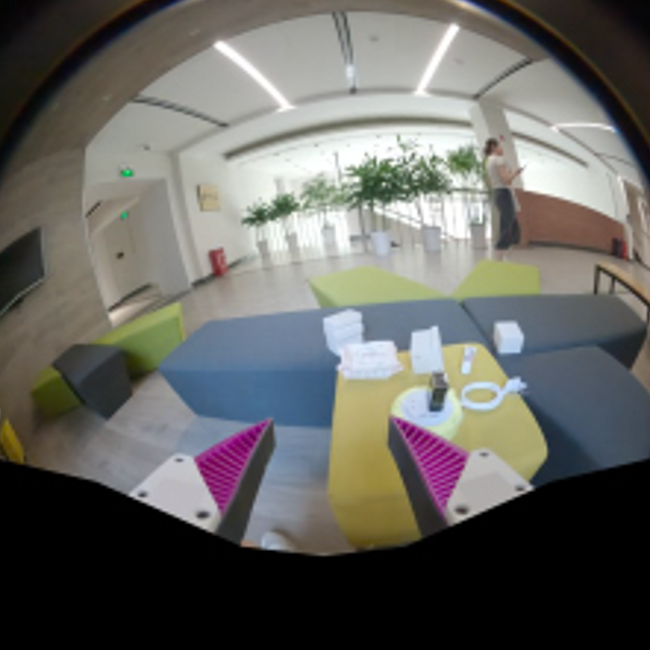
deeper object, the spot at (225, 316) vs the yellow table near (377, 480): the spot at (225, 316)
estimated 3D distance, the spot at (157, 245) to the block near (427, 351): 560.8 centimeters
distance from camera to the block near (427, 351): 54.5 centimeters
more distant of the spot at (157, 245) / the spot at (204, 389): the spot at (157, 245)
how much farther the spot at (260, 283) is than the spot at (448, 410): 338.2 centimeters
